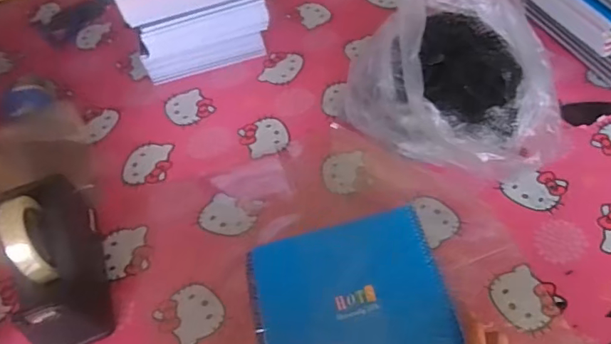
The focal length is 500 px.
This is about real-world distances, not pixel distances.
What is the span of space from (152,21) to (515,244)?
646mm

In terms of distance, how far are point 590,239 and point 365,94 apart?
36.5 centimetres

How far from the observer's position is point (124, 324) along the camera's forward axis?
64.7 cm

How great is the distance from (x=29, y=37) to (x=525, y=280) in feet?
3.376

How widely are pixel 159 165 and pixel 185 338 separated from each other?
0.291 m

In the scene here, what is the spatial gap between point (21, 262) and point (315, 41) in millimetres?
583

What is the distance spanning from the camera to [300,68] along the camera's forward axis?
35.80 inches

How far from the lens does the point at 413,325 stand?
1.690 feet

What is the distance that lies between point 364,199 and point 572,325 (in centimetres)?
31.2

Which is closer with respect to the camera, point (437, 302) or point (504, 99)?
point (437, 302)

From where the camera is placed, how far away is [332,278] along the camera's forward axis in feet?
1.846

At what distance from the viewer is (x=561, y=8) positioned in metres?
0.766

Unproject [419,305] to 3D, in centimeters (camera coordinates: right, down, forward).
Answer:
(12.5, 14.5, 52.5)

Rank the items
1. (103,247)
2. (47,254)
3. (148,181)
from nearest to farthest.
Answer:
1. (47,254)
2. (103,247)
3. (148,181)

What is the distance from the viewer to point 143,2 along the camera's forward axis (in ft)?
2.709

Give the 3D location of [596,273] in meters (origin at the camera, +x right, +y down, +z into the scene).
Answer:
(0.357, 0.124, 0.563)

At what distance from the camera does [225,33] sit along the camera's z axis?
0.897 meters

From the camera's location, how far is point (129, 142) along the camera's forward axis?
0.854m

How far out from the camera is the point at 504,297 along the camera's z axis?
1.870 feet

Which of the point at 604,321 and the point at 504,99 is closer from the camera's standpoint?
the point at 604,321

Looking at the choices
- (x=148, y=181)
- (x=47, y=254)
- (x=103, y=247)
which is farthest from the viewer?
(x=148, y=181)

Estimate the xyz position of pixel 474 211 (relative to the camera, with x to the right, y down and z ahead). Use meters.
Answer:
(0.230, 0.053, 0.650)

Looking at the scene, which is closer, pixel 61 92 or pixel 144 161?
pixel 144 161
